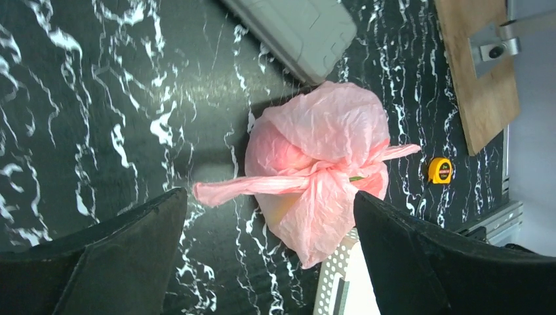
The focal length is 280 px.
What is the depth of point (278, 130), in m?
0.360
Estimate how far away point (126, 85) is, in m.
0.342
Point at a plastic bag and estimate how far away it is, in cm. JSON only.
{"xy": [319, 140], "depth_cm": 34.4}
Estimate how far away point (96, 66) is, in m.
0.325
